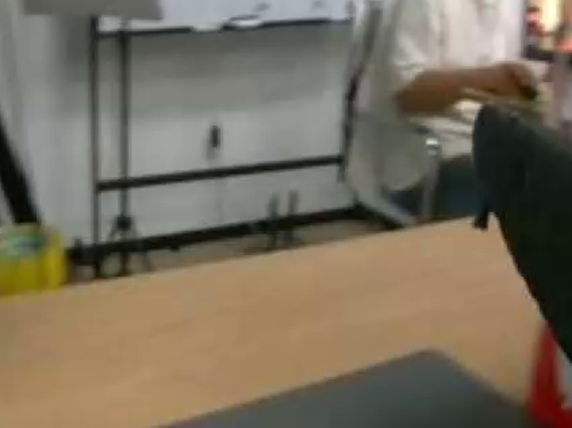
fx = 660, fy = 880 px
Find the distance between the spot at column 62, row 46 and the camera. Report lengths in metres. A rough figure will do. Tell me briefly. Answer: 2.7 m.
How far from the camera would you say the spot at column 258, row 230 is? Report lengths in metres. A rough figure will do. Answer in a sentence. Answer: It's roughly 3.3 m from the lens.
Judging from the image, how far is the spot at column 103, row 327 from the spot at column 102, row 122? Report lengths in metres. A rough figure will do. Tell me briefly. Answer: Around 2.3 m.
